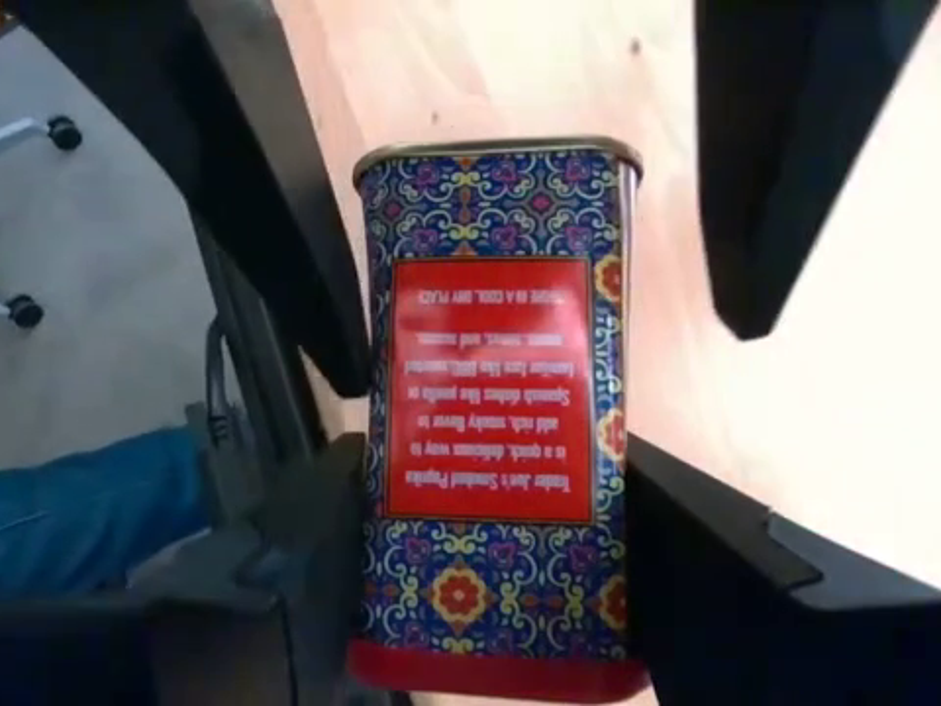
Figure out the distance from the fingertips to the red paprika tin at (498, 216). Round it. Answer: 4 centimetres
